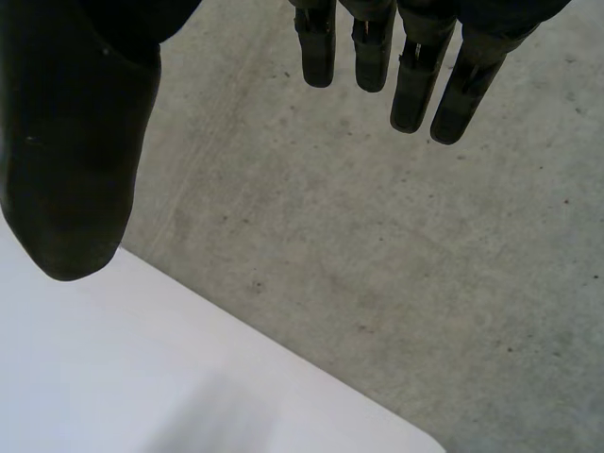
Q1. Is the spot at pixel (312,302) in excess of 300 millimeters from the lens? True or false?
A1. True

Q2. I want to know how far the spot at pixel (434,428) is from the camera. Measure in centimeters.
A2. It's about 66.7 centimeters away.

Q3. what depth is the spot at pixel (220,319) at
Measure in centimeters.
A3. It's roughly 65.6 centimeters from the lens.

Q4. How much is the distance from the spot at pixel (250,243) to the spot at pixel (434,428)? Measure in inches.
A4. I'd say 18.6 inches.

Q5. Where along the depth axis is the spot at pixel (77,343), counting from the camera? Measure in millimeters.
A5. Roughly 434 millimeters from the viewpoint.

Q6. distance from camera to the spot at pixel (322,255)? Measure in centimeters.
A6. It's roughly 66.0 centimeters from the lens.

